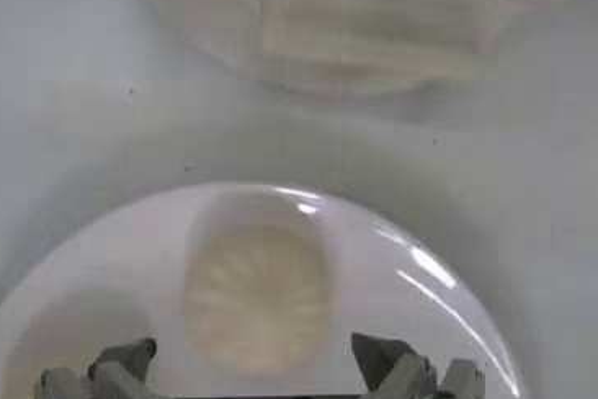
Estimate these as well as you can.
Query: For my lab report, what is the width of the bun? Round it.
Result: 8 centimeters
